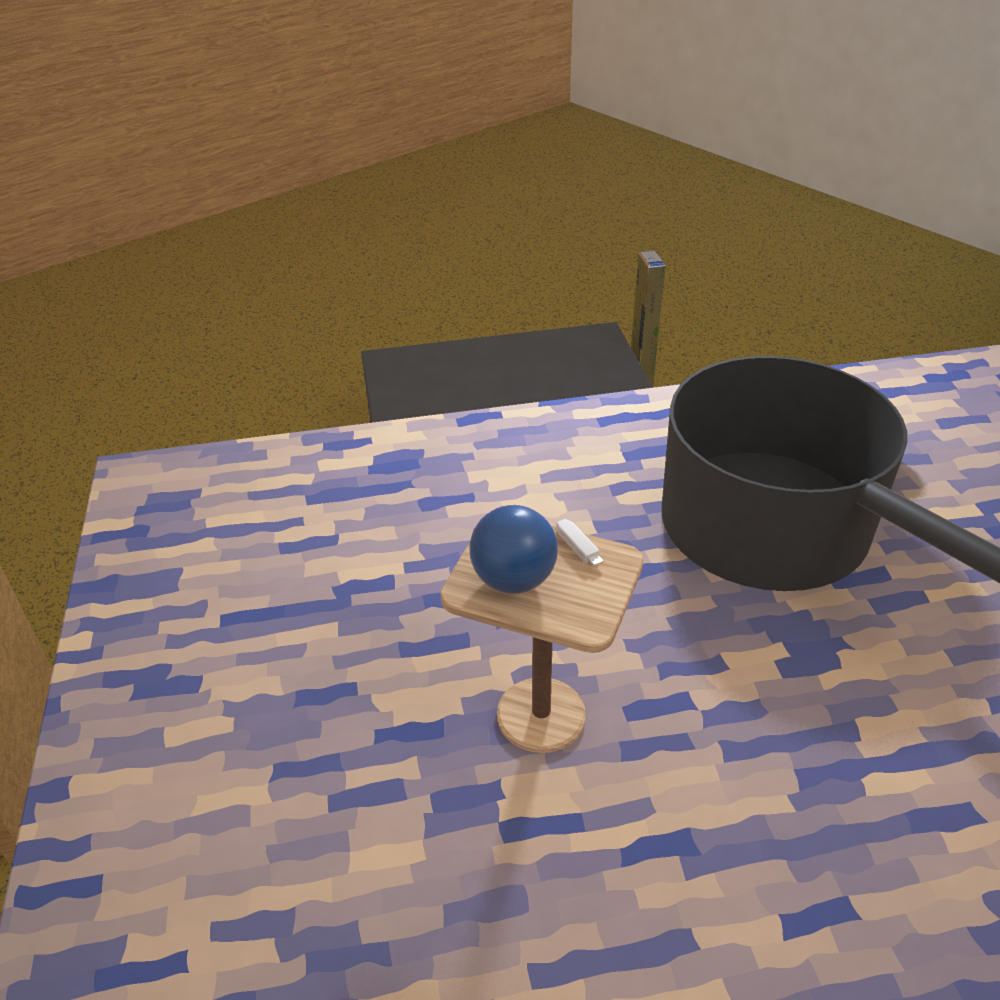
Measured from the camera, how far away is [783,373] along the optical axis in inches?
36.06

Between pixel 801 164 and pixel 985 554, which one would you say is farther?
pixel 801 164

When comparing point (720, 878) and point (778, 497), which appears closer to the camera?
point (720, 878)

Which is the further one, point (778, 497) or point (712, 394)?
point (712, 394)

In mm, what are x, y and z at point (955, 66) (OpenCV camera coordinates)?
(1493, -1420, 3152)

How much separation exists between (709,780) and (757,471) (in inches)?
14.29

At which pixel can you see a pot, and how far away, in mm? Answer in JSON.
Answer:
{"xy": [791, 448], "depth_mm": 962}

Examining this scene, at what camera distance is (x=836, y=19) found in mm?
3393

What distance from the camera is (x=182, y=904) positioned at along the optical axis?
63.1cm

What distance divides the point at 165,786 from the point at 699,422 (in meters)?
0.570

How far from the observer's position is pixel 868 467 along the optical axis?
89.4 cm

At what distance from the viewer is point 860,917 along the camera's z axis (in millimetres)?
617

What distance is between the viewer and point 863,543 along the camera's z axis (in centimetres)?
83.1

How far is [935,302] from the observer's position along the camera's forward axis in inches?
121.03

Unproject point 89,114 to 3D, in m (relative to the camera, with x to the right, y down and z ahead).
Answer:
(-1.370, -1.287, 3.212)

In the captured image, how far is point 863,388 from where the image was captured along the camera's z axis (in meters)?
0.875

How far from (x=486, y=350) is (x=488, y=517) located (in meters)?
1.681

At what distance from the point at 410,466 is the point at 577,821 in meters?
0.426
